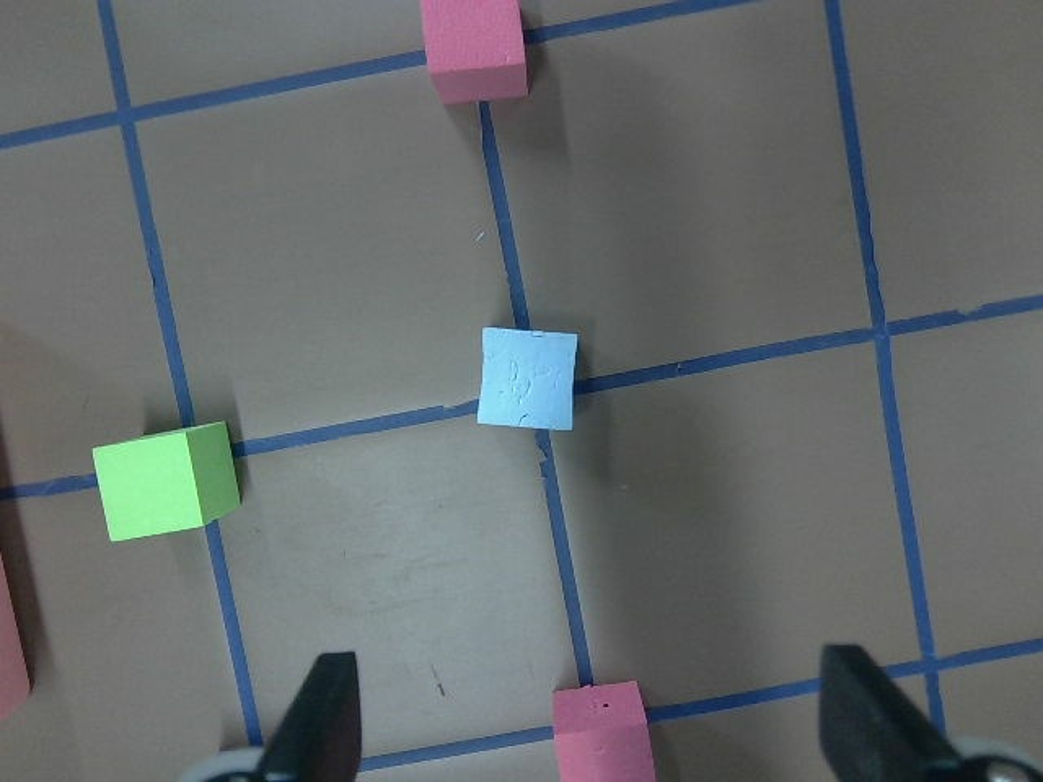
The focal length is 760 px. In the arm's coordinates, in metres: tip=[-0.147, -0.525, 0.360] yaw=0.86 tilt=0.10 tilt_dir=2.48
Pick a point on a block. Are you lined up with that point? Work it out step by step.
Block: pixel (168, 481)
Where the gripper would land: (551, 468)
Gap right in the picture ≈ -0.239 m
Gap up in the picture ≈ 0.004 m
Picture right, in the arm's axes = (cos(yaw), sin(yaw)) = (cos(0.86), sin(0.86)) = (0.652, 0.758)
Picture up, in the arm's axes = (-sin(yaw), cos(yaw)) = (-0.758, 0.652)
Move = gap right × picture right + gap up × picture up = -0.239 × (0.652, 0.758) + 0.004 × (-0.758, 0.652) = (-0.159, -0.179) m
Target = tip + move = (-0.147, -0.525) + (-0.159, -0.179) = (-0.306, -0.704) m
Length of the move = √((-0.159)² + (-0.179)²) = 0.239 m
Lined up (within 0.02 m)? 0.239 ≥ 0.02, so no
